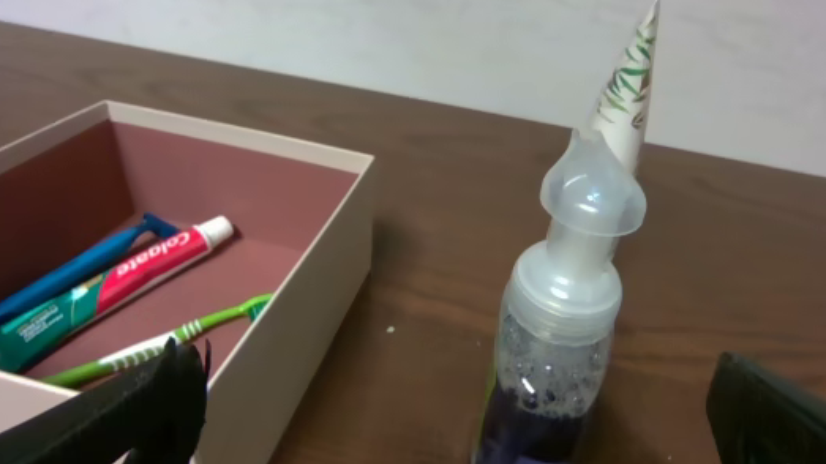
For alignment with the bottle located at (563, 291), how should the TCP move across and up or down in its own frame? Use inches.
1.4 right, 1.0 down
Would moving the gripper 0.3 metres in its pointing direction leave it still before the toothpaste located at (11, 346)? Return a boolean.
false
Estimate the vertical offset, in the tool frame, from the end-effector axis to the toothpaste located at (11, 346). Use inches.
4.2 down
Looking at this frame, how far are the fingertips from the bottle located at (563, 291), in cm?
8.4
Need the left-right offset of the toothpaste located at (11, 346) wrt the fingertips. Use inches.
9.2 left
